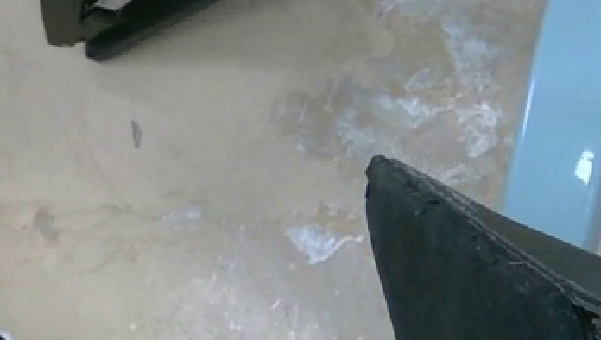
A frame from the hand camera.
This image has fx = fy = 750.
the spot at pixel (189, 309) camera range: 358 mm.
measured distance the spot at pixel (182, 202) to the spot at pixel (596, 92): 193 mm.
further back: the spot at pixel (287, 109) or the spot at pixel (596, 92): The spot at pixel (287, 109).
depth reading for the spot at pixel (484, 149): 305 mm.
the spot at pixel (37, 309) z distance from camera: 401 mm.
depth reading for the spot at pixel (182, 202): 365 mm.
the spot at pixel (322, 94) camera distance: 337 mm.
